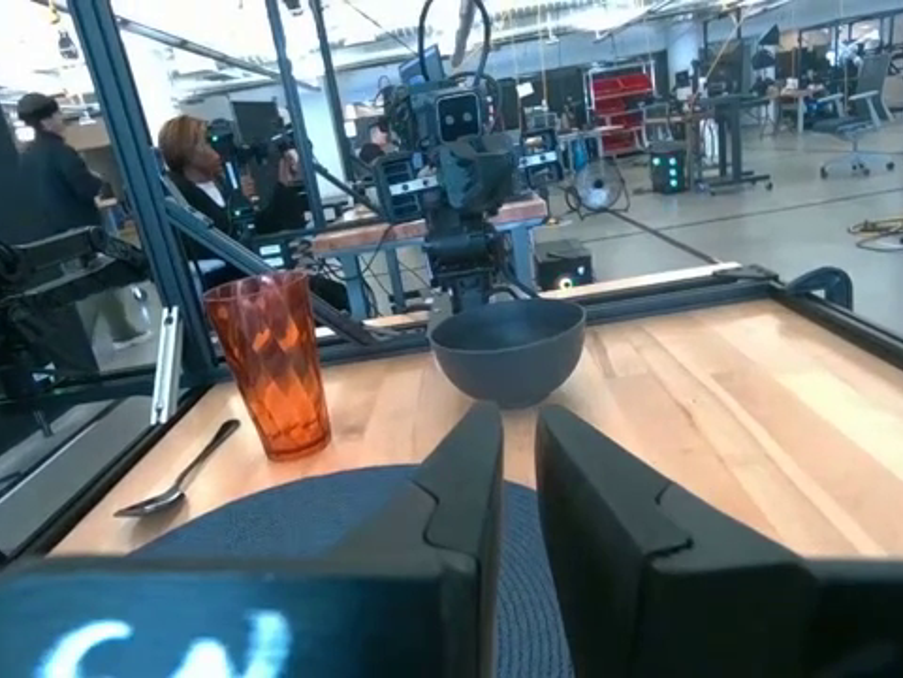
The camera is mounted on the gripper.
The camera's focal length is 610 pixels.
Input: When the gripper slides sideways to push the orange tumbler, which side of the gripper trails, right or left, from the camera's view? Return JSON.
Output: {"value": "right"}
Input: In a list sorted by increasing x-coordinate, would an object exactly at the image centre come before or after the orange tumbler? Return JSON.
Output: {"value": "after"}
